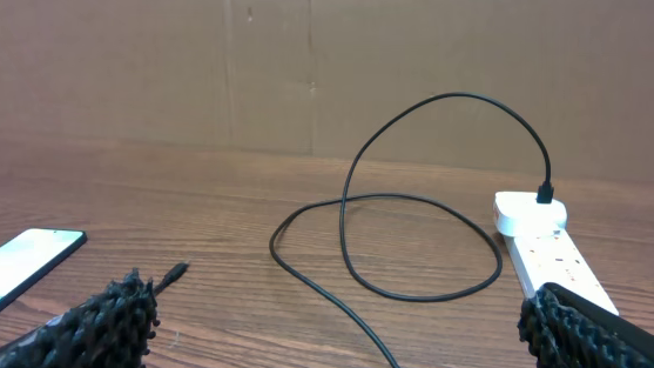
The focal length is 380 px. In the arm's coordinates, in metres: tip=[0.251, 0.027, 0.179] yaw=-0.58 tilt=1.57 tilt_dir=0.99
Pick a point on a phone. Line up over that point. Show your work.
Phone: pixel (15, 266)
Going straight down, the gripper lands: below the picture
Error right in the picture ≈ -0.334 m
Error up in the picture ≈ 0.223 m
Picture right, in the arm's axes = (cos(yaw), sin(yaw)) = (cos(-0.58), sin(-0.58)) = (0.836, -0.548)
Picture up, in the arm's axes = (-sin(yaw), cos(yaw)) = (0.548, 0.836)
Move = error right × picture right + error up × picture up = -0.334 × (0.836, -0.548) + 0.223 × (0.548, 0.836) = (-0.157, 0.369) m
Goal = tip + move = (0.251, 0.027) + (-0.157, 0.369) = (0.094, 0.396) m
Length of the move = √((-0.157)² + 0.369²) = 0.401 m
Lined up already (within 0.02 m)? 0.401 ≥ 0.02, so no
